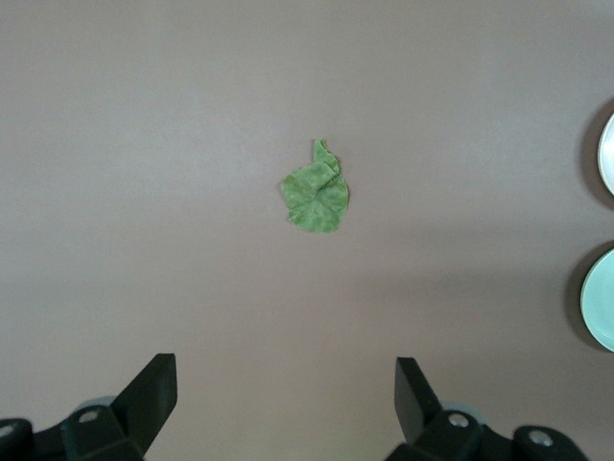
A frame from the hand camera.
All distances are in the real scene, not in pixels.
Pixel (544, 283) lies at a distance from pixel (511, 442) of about sixty-one centimetres.
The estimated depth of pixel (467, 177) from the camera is fifty-nine centimetres.
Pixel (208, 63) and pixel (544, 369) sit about seventy-five centimetres from each other.
